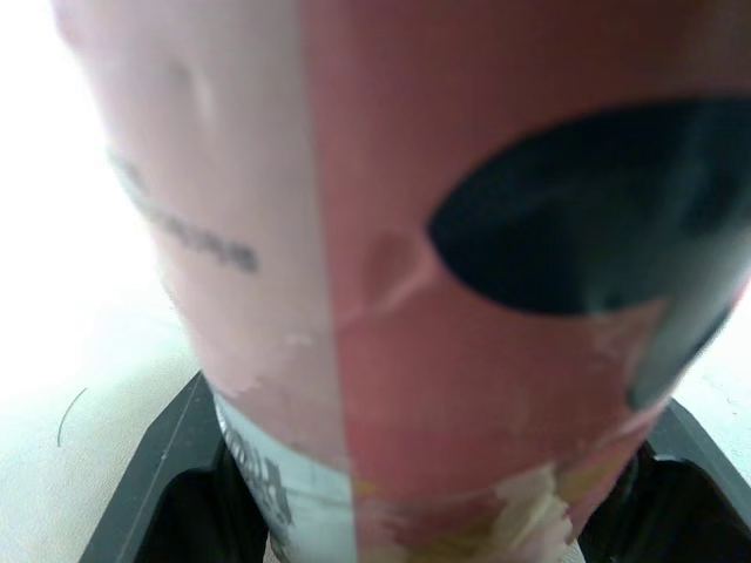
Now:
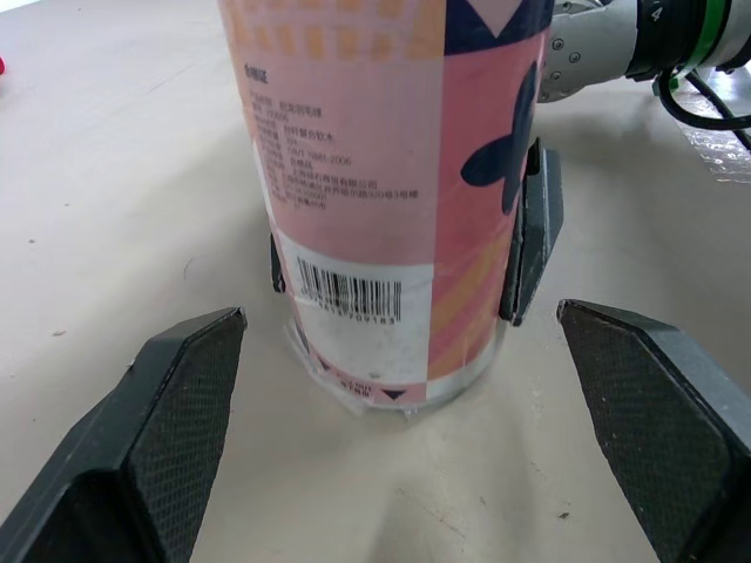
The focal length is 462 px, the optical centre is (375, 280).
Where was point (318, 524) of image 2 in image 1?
out of view
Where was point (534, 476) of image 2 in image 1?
out of view
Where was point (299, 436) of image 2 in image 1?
out of view
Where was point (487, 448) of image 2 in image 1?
out of view
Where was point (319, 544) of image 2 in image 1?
out of view
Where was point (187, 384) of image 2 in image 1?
on the gripper
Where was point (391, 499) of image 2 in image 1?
out of view
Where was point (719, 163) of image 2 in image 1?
out of view
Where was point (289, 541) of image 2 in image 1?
out of view
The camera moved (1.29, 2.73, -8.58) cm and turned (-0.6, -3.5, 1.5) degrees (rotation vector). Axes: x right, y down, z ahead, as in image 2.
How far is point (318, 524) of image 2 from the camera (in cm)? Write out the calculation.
Same point in image 1: out of view, so can't triangulate
Depth: about 11.0 cm
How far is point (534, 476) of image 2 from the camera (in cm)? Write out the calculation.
Same point in image 1: out of view, so can't triangulate
Depth: about 11.6 cm
